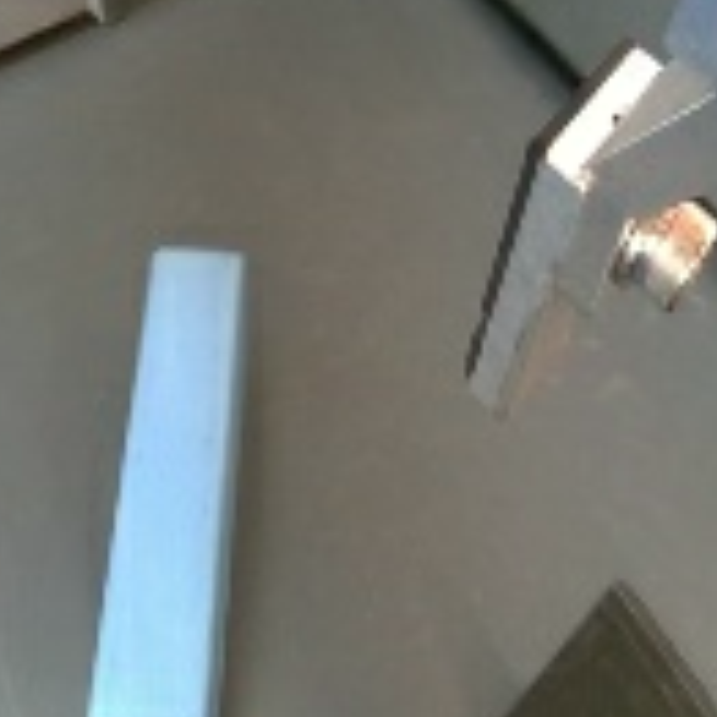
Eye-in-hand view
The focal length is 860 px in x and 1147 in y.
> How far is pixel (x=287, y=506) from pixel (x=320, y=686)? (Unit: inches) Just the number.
1.6
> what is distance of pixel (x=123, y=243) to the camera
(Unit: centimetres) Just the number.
28.3
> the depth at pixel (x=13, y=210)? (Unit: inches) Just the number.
11.2
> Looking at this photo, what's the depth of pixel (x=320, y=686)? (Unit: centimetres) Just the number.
22.3
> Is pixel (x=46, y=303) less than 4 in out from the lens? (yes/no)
No
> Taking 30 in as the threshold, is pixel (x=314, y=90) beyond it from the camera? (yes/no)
No
